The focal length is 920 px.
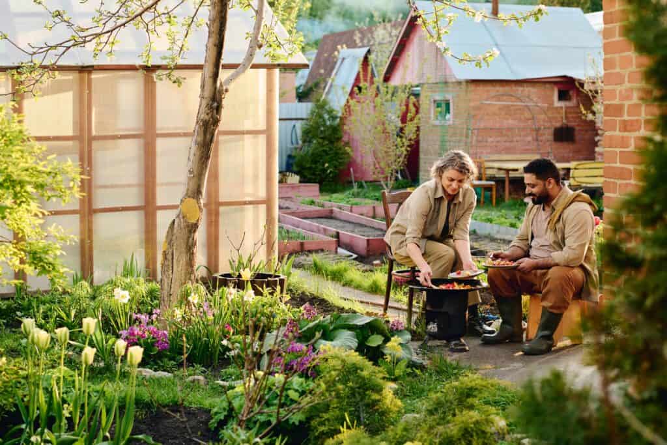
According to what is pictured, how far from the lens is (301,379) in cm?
486

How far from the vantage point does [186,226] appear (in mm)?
7047

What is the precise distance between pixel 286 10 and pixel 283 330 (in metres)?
3.90

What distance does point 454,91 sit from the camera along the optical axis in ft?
71.3

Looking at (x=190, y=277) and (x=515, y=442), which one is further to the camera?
(x=190, y=277)

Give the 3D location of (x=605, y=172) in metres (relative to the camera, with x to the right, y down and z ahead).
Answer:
(1.61, -0.29, 5.45)

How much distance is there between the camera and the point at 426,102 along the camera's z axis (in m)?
21.8

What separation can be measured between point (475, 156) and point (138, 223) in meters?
12.9

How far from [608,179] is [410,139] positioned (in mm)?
16752

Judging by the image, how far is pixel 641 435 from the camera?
1795mm

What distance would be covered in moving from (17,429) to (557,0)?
38.7m

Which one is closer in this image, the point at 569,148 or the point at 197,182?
the point at 197,182

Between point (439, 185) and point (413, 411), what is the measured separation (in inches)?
103

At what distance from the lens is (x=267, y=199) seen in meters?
10.0

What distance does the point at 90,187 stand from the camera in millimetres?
9258

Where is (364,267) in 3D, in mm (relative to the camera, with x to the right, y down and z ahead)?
(380, 552, 11328)

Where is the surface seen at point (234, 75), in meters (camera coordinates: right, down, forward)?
(-0.77, -1.14, 7.19)

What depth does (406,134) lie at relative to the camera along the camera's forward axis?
810 inches

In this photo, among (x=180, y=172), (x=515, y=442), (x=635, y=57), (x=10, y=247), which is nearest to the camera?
(x=515, y=442)

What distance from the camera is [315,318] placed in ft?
22.5

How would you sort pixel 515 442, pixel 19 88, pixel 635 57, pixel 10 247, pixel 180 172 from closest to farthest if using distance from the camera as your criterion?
pixel 515 442 → pixel 635 57 → pixel 10 247 → pixel 19 88 → pixel 180 172

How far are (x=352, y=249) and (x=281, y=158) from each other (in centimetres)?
1405

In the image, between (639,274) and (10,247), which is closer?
(639,274)
